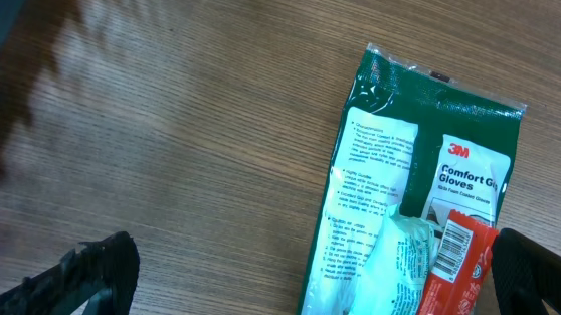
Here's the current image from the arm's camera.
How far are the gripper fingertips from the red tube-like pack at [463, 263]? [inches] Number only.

5.1

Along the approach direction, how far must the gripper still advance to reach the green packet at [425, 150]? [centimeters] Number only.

13.2

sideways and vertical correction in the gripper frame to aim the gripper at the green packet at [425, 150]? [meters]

right by 0.074 / down by 0.040

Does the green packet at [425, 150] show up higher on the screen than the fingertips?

yes

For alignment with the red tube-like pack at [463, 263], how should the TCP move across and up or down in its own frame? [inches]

right by 3.2 / down by 3.0

